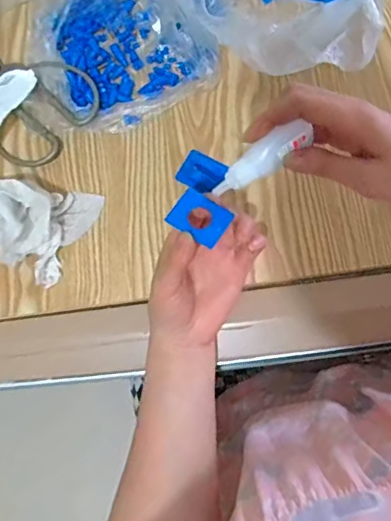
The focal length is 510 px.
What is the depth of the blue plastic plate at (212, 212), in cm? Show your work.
Opposite edges: (175, 203), (224, 234)
Actual size ≈ 4.1 cm
Apparent size = √((224 − 175)² + (234 − 203)²) = 58 px
Distance = focal length × actual size ÷ apparent size = 510 × 4.1 ÷ 58 = 36.1 cm
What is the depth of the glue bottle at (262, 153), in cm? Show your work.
Opposite edges: (214, 196), (309, 123)
Actual size ≈ 7.8 cm
Apparent size = √((309 − 214)² + (196 − 123)²) = 120 px
Distance = focal length × actual size ÷ apparent size = 510 × 7.8 ÷ 120 = 33.1 cm
